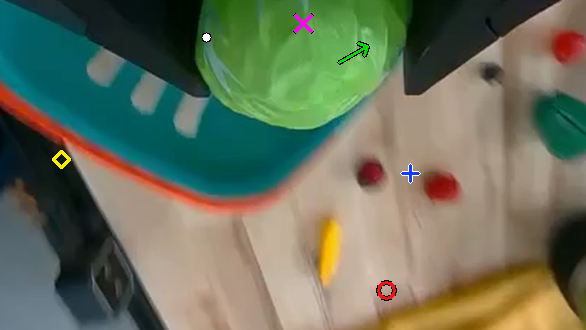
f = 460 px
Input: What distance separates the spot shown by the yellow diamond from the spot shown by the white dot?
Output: Around 29.3cm, point to point.
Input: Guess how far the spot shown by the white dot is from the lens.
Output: 8.8cm, roughly.
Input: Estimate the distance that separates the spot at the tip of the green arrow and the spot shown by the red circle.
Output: Approximately 38.4cm.
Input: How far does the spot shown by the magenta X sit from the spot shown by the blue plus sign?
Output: Looks like 31.0cm.
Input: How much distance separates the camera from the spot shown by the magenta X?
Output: Approximately 7.8cm.
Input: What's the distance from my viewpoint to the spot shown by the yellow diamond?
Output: 34.2cm.
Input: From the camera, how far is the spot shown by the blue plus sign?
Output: Roughly 37.1cm from the viewpoint.
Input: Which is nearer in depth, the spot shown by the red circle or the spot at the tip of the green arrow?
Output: The spot at the tip of the green arrow is closest.
